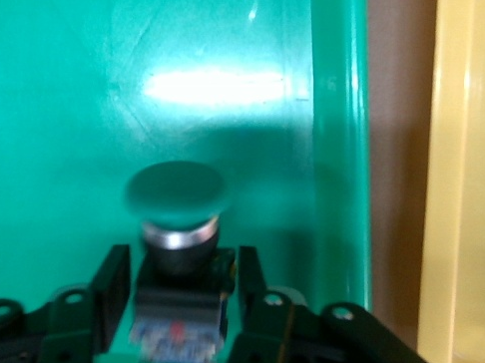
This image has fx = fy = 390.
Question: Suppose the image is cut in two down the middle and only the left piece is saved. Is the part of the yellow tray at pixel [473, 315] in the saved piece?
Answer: no

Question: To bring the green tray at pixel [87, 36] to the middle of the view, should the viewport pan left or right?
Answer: left

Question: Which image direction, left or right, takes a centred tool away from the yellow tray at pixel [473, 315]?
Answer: left

